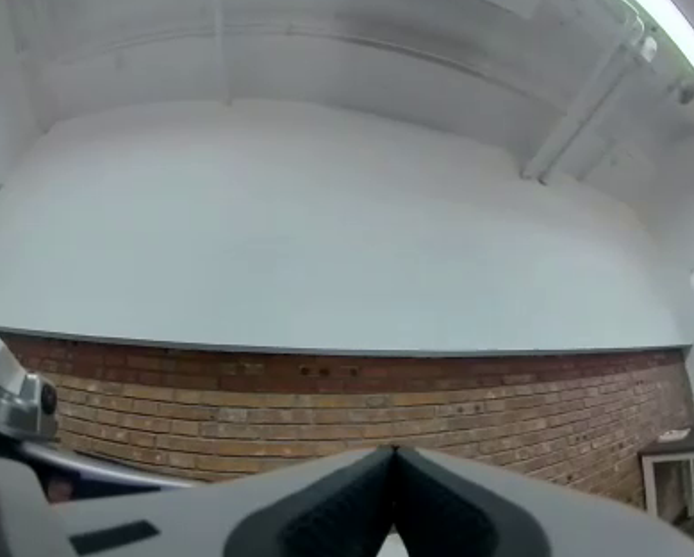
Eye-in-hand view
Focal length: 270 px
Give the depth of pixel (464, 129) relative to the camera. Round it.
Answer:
74 inches, roughly.
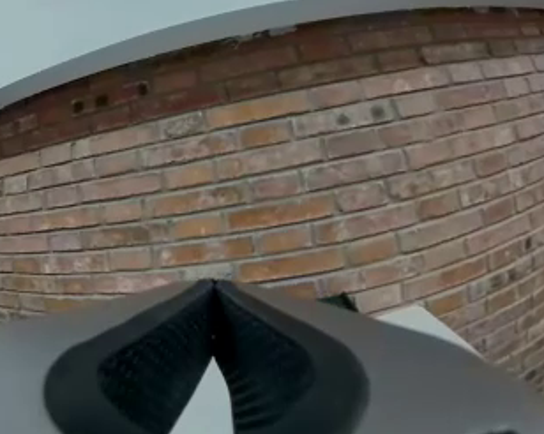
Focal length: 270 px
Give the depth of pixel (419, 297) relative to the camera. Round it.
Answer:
25 inches, roughly.
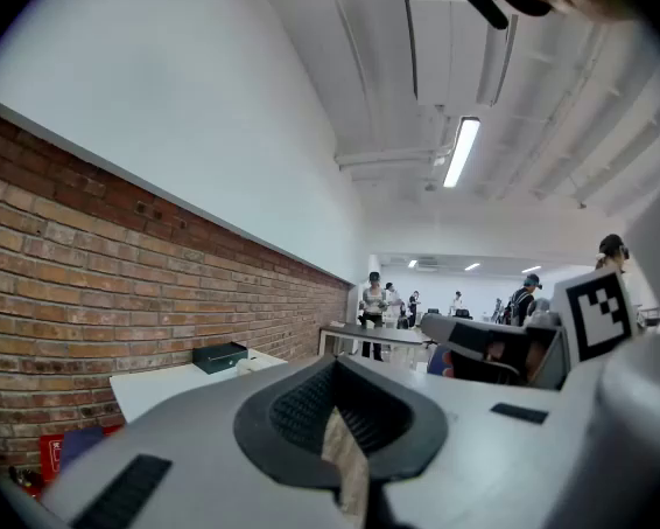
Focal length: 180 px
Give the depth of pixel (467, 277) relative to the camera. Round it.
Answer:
184 inches, roughly.
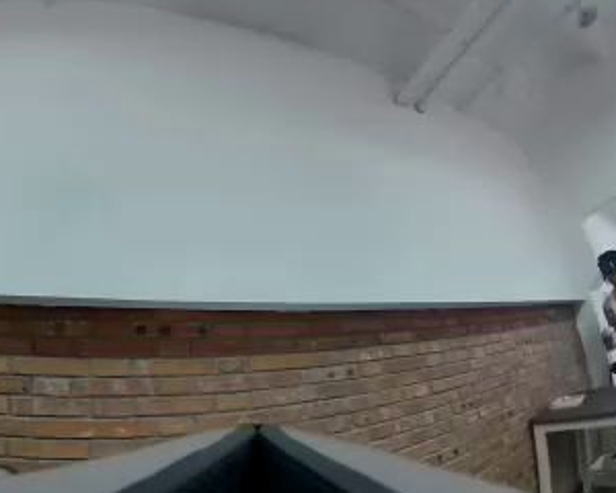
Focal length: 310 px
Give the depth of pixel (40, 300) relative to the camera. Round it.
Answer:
25 inches, roughly.
